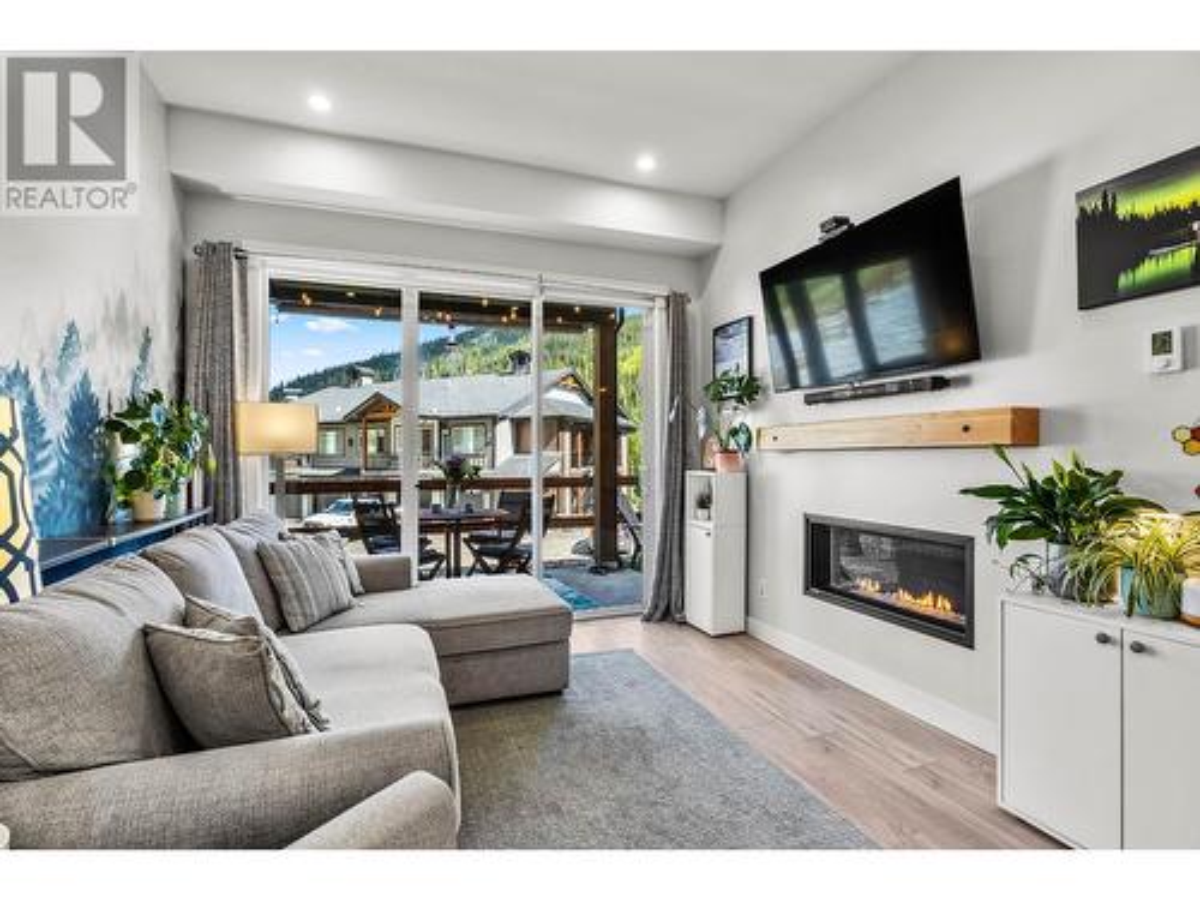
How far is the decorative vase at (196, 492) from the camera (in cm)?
335.3
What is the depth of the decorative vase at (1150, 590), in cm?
168.1
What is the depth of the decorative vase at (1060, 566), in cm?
194.3
